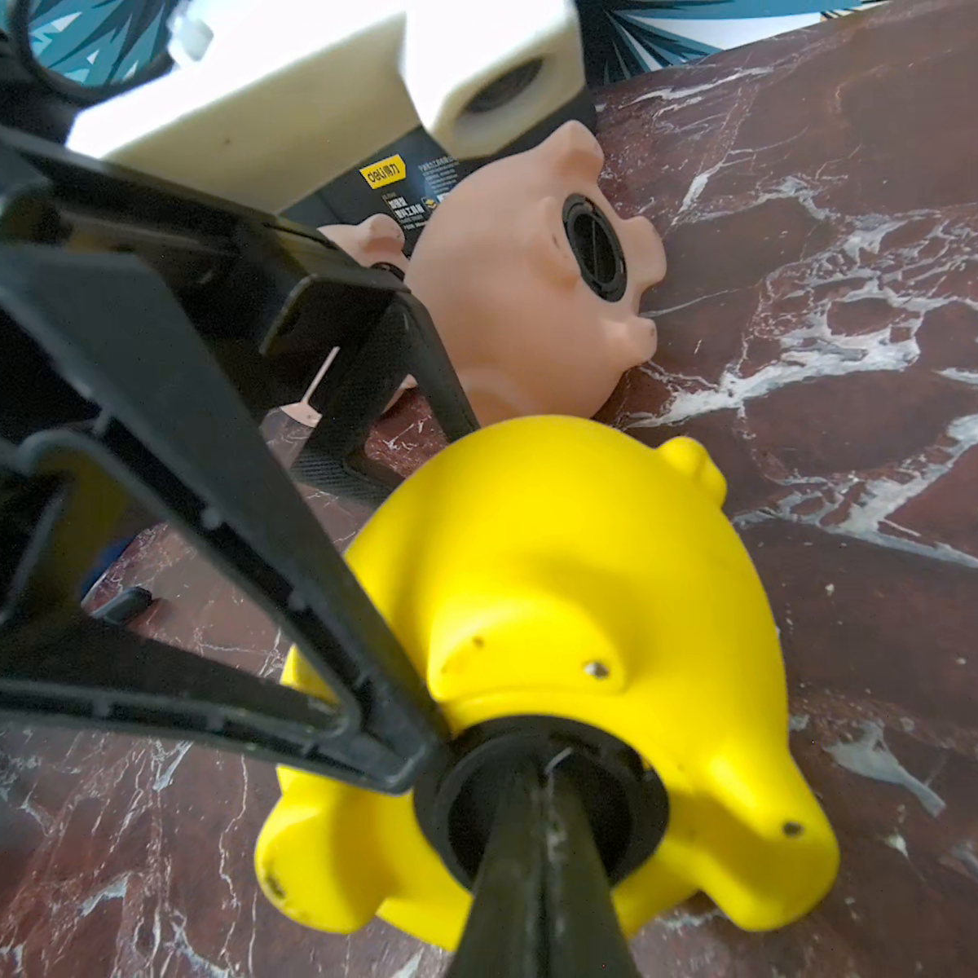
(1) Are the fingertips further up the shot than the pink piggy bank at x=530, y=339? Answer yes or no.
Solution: no
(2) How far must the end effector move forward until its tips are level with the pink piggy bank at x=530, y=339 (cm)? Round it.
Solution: 14
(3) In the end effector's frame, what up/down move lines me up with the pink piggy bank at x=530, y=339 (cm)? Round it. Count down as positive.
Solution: -4
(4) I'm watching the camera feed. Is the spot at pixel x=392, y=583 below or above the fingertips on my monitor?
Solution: above
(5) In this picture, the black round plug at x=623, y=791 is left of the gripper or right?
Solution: right
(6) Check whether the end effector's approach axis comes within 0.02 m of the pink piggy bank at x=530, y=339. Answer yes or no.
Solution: no
